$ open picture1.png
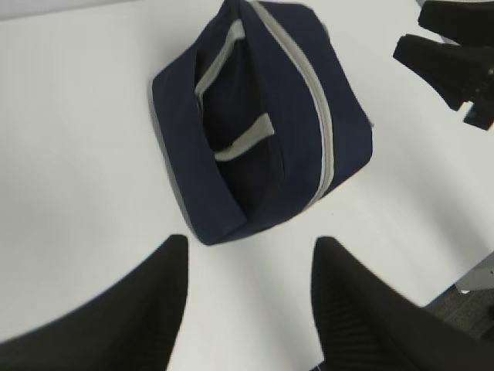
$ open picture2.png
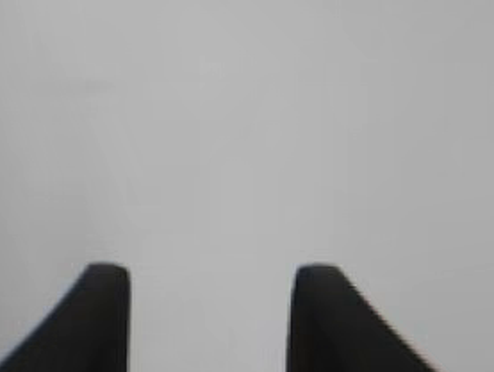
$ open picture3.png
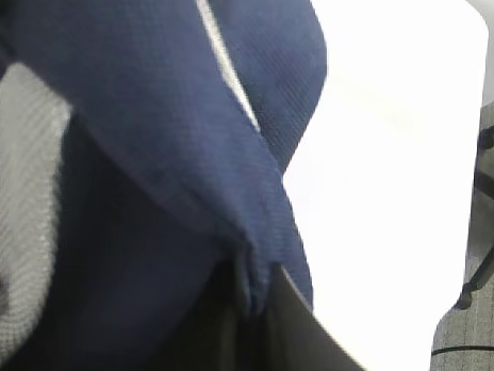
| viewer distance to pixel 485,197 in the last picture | 1.71 m |
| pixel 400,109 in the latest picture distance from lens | 0.52 m |
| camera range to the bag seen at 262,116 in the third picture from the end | 0.33 m |
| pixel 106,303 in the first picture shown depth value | 0.08 m |
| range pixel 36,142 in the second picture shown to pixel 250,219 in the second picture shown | 0.10 m |
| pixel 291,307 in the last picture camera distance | 0.10 m |
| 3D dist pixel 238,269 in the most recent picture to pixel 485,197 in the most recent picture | 1.78 m |
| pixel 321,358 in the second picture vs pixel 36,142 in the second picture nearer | pixel 321,358 in the second picture |
